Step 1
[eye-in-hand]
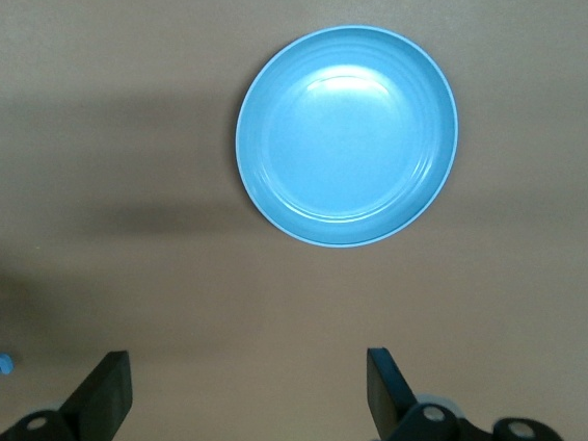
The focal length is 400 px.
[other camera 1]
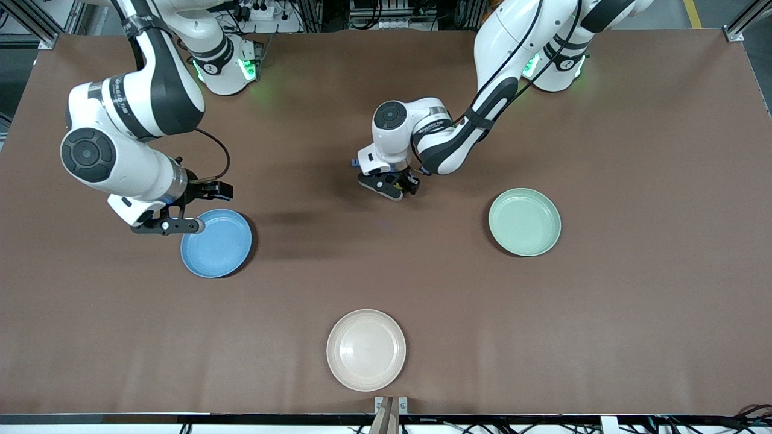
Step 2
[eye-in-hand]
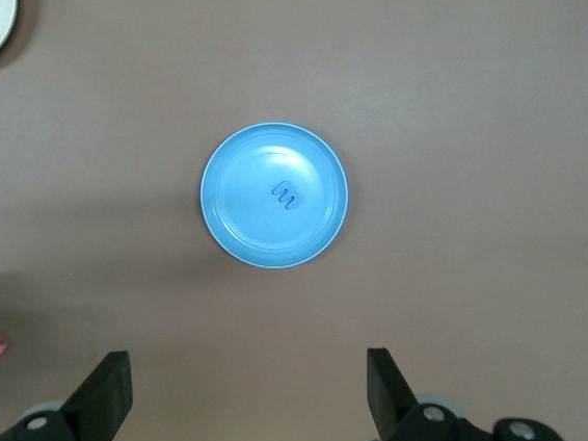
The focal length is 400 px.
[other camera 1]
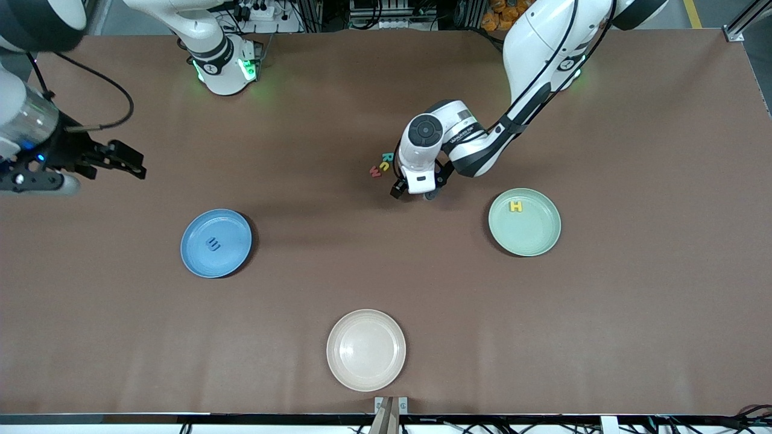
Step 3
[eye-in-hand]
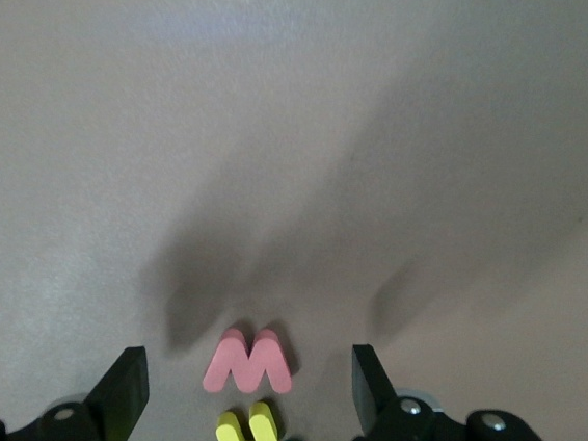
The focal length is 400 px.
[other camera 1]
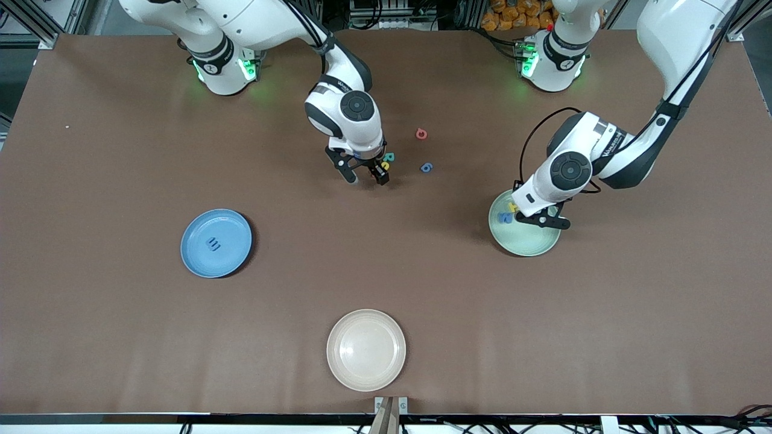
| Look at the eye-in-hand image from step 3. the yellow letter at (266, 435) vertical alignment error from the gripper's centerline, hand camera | 35 millimetres down |
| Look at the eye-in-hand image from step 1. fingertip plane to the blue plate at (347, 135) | 220 millimetres |
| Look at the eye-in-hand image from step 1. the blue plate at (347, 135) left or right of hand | Right |
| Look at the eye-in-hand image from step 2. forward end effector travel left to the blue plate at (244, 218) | 402 millimetres |
